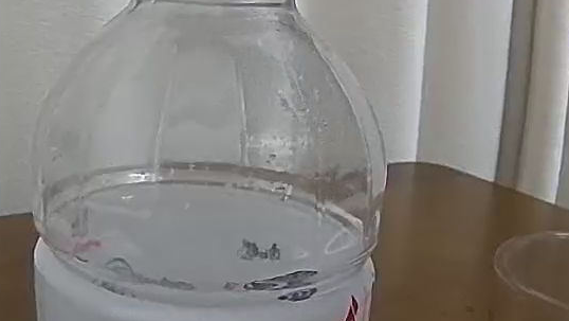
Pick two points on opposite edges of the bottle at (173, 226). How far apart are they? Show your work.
True size ≈ 5.3 cm
Opposite edges: (37, 226), (378, 226)
Size in pixels = 378 - 37 = 341 px
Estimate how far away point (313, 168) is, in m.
0.113
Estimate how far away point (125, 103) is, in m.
0.114
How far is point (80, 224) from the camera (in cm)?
11.5
